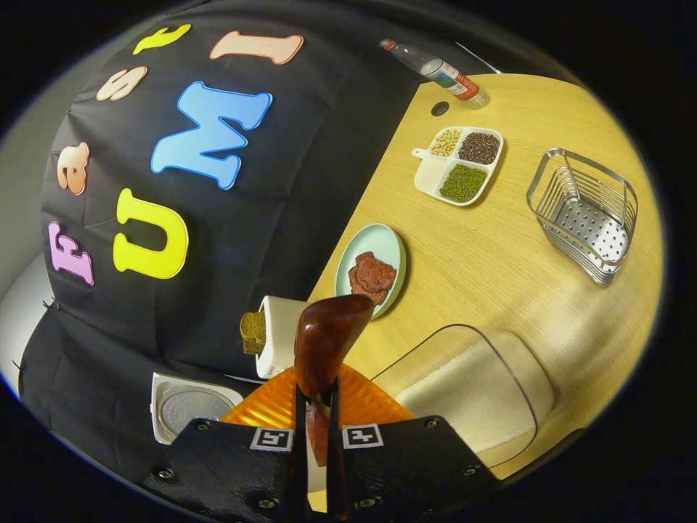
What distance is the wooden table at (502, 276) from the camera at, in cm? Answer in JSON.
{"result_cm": 23.4}
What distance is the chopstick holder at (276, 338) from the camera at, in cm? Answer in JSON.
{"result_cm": 43.2}
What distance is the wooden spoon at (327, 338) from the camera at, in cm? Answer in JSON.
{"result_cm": 8.6}
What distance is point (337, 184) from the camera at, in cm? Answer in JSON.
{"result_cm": 66.5}
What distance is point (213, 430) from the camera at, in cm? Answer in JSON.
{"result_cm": 5.3}
